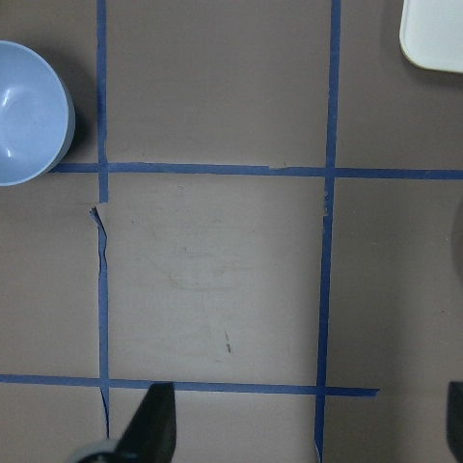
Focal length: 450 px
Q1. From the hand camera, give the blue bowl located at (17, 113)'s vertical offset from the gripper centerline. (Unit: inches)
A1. up 5.8

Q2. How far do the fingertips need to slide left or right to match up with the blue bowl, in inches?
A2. left 11.0

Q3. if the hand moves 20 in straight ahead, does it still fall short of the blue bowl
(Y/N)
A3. N

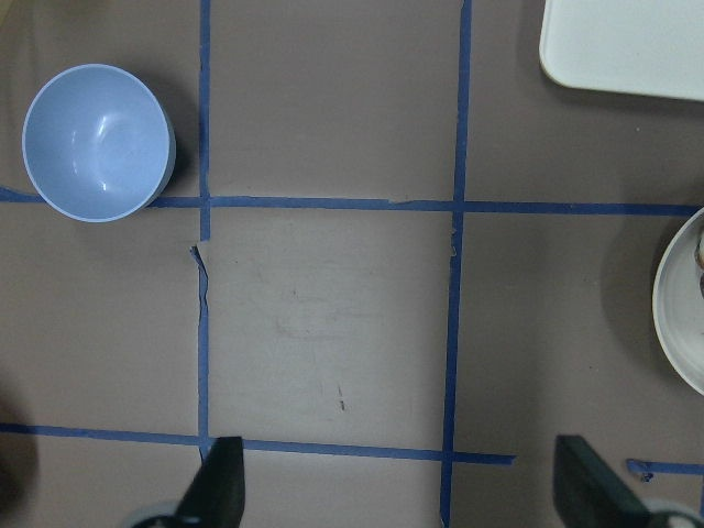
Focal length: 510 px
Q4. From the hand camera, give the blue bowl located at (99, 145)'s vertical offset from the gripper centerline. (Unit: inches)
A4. up 5.3

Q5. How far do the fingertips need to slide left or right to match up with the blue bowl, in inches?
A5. left 10.1

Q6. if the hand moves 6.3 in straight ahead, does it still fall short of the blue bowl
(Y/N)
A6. Y

